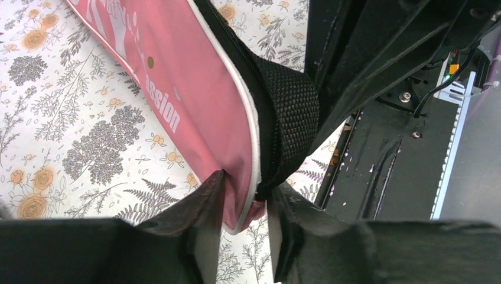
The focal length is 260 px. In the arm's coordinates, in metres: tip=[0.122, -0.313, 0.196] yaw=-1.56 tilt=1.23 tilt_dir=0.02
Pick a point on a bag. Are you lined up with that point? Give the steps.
Bag: at (234, 103)
Going straight down, the gripper lands at: (248, 176)
Error right in the picture ≈ -0.004 m
Error up in the picture ≈ 0.021 m
Picture right, in the arm's axes = (cos(yaw), sin(yaw)) = (cos(-1.56), sin(-1.56)) = (0.011, -1.000)
Picture up, in the arm's axes = (-sin(yaw), cos(yaw)) = (1.000, 0.011)
Move = error right × picture right + error up × picture up = -0.004 × (0.011, -1.000) + 0.021 × (1.000, 0.011) = (0.021, 0.004) m
New position = tip + move = (0.122, -0.313) + (0.021, 0.004) = (0.143, -0.309) m
Length of the move = √(0.021² + 0.004²) = 0.021 m
Lined up (within 0.02 m)? 0.021 ≥ 0.02, so no
